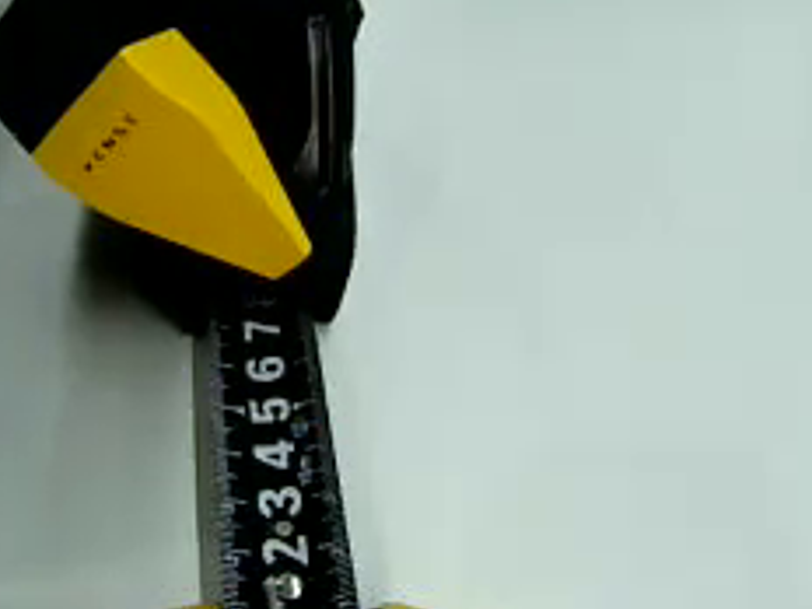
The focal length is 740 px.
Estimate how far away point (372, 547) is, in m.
0.138
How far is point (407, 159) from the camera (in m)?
0.215
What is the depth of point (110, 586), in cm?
13.1
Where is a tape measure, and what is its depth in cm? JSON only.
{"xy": [288, 603], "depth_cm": 11.0}
